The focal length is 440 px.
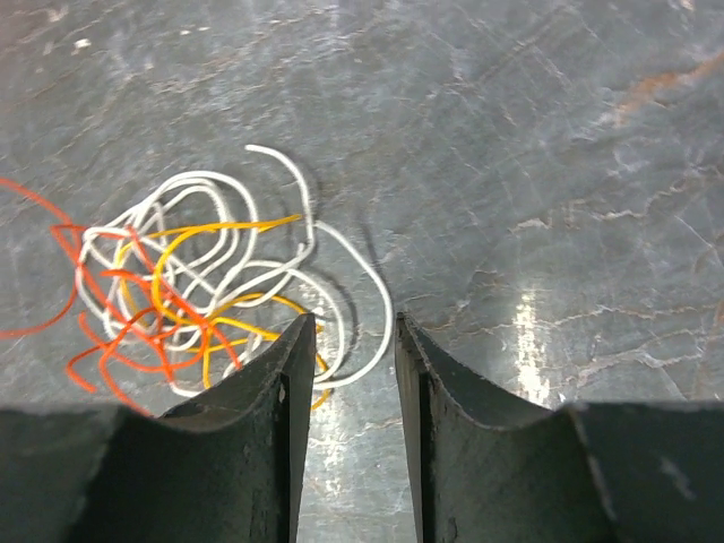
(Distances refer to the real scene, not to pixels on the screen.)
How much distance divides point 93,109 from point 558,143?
23.3 cm

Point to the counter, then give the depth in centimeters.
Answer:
[544,170], 17.8 centimeters

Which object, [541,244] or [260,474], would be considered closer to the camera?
[260,474]

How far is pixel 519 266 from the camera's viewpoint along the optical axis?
0.181m

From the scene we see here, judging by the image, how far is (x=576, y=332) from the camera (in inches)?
6.92

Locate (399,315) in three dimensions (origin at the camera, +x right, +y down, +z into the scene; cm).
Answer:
(1.7, 1.9, 19.3)

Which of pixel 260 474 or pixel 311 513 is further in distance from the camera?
pixel 311 513

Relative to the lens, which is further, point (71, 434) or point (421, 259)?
point (421, 259)

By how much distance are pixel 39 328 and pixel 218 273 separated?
120mm

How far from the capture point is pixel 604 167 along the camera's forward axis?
172mm

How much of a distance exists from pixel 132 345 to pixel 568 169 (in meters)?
0.224

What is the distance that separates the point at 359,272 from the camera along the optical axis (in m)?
0.198

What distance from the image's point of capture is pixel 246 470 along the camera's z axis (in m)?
0.065

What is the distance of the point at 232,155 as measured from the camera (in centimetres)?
21.4

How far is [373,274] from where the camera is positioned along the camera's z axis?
0.194 metres

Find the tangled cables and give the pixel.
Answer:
(203, 283)

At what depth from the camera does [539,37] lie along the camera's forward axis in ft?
0.583

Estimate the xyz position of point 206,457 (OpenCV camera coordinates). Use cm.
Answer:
(-1.7, 2.1, 4.9)

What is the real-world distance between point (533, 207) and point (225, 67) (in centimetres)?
15.8
